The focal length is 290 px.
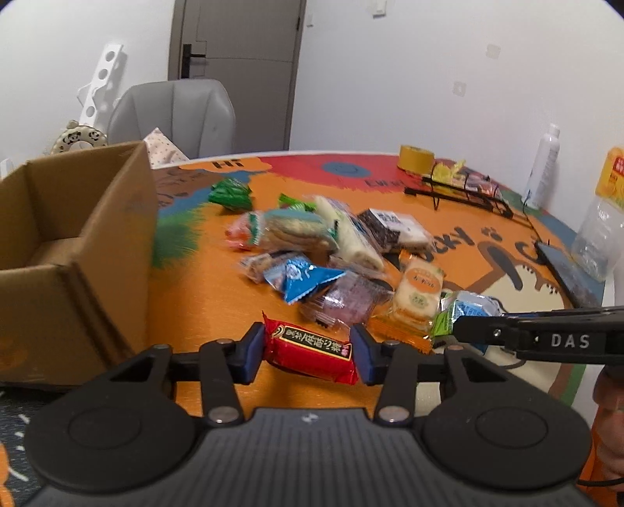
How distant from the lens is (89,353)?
103mm

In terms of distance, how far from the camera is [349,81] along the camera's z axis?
1.27 meters

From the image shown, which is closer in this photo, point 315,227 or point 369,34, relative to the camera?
point 315,227

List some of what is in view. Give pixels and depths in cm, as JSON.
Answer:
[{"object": "bench", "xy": [203, 312], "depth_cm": 20.1}, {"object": "red snack packet", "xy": [310, 351], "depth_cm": 14.2}, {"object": "cardboard box", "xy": [113, 233], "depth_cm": 13.0}]

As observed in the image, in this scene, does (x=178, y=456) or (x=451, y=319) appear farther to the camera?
(x=451, y=319)

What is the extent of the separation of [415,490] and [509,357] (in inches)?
8.58

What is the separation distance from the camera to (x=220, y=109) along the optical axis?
2.803 ft

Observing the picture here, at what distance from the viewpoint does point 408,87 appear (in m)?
0.96

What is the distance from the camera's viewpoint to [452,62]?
2.455ft

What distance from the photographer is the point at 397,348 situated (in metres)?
0.10

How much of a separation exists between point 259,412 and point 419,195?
47.0cm

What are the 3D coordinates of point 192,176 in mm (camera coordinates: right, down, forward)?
(-186, -133, 422)

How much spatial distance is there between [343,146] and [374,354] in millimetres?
1494

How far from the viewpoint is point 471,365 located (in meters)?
0.08

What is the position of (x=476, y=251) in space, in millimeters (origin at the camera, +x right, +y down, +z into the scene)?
(215, -12, 329)

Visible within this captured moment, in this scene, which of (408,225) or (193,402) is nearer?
(193,402)

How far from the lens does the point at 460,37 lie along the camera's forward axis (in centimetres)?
67.6

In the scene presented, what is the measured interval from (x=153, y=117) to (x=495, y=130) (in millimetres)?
1136
